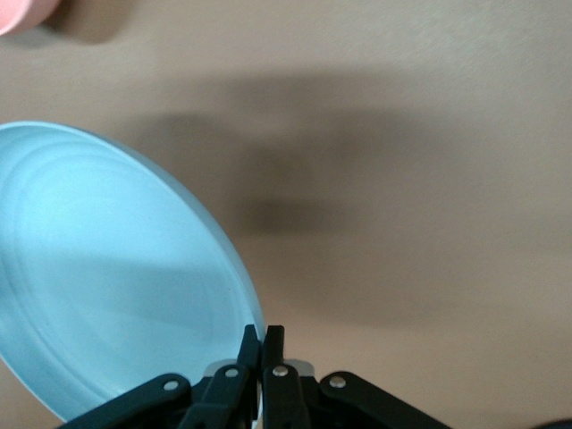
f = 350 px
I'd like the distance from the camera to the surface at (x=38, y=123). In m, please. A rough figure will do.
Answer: 0.14 m
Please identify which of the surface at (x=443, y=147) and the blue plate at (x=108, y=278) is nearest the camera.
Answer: the blue plate at (x=108, y=278)
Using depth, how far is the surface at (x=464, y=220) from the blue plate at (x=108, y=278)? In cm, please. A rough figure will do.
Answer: 27 cm
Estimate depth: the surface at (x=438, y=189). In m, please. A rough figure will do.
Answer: 0.28 m
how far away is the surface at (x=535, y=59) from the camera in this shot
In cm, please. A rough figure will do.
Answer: 23 cm
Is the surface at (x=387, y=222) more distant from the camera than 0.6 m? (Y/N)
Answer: N
